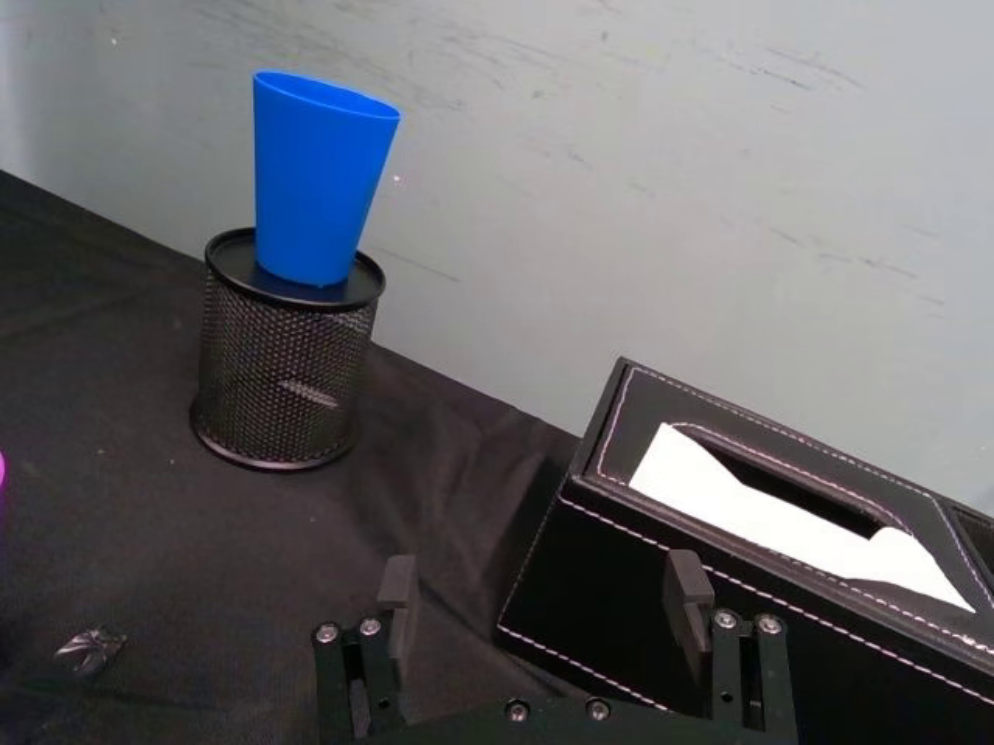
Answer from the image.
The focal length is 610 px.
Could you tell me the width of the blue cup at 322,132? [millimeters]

50 mm

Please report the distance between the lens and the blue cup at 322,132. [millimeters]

Roughly 242 mm from the viewpoint.

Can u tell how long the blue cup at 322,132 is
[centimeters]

Around 9.2 cm long.

